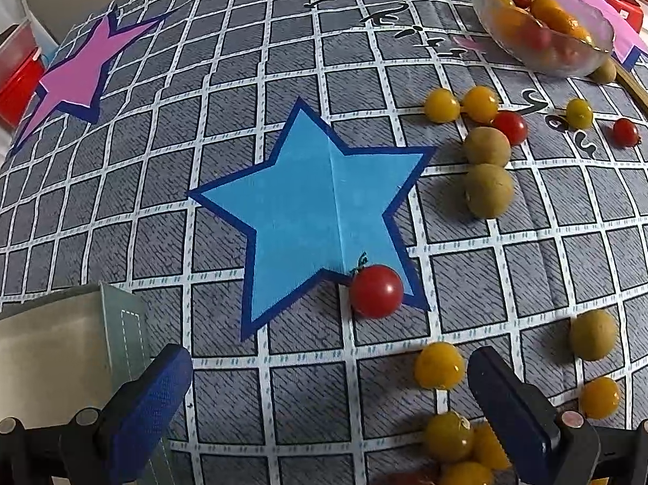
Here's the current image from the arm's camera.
What is the camera-frame offset (left/right, up/down, forward/back) of the blue star at (317, 206) relative to the red cherry tomato at (376, 293)? In cm, please. Count left and up and forward as positive. -> [2.5, 3.9, 3.3]
I need the image direction: is the red cherry tomato at (376, 293) up or down from the pink star at (72, 87) in this shot? -> down
Fingers open to 0.95 cm. Is the red cherry tomato at (376, 293) too wide for them? Answer yes or no. -> Yes.
Quick one: is the red cherry tomato at (376, 293) farther from the lens than the pink star at (72, 87), or closer? -> closer
